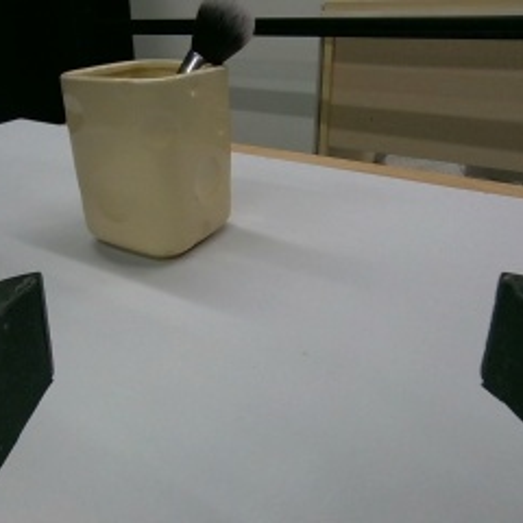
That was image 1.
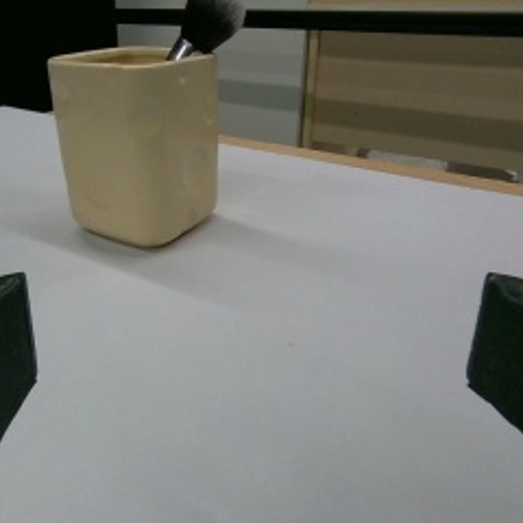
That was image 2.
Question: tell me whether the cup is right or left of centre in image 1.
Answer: Left.

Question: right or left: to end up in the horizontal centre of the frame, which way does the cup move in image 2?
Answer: Right.

